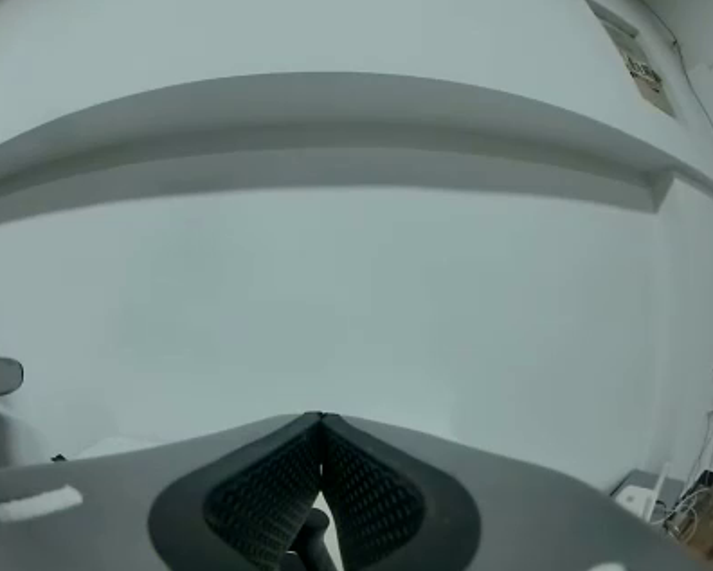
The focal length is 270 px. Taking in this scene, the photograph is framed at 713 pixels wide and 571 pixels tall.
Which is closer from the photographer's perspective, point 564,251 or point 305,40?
point 305,40

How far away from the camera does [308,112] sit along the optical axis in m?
0.533

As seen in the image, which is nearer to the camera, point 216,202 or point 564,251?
point 216,202

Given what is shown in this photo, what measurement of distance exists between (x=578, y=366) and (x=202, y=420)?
947mm

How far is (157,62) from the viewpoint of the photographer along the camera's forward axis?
36.6 centimetres

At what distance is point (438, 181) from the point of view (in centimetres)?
60.1

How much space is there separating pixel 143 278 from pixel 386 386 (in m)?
0.589

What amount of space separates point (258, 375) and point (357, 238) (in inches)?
13.95

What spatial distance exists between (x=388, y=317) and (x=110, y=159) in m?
0.807

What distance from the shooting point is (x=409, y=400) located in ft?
1.839

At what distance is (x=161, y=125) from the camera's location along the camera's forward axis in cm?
48.1

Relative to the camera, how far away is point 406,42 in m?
0.433

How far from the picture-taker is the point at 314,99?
0.497 metres

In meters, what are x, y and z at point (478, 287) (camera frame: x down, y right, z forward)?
(0.005, 0.276, 0.594)

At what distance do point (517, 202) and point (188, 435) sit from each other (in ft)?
3.142

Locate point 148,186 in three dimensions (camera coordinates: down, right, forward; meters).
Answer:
(-0.237, -0.492, 0.518)

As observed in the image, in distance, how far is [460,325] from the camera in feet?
1.913

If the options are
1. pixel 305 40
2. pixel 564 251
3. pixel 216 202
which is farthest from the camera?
pixel 564 251

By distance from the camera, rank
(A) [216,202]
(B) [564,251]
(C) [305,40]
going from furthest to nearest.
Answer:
(B) [564,251], (A) [216,202], (C) [305,40]

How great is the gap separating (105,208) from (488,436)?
1.096 meters

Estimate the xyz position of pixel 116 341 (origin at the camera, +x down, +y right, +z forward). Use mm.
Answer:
(133, -549, 484)

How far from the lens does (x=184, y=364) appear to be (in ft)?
1.655
